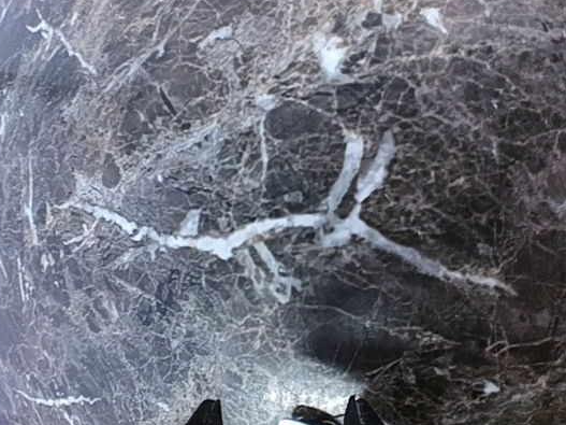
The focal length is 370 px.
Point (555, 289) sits 69 millimetres from the camera.
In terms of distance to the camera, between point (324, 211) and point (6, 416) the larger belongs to point (6, 416).
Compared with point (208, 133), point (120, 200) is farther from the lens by 31 millimetres.
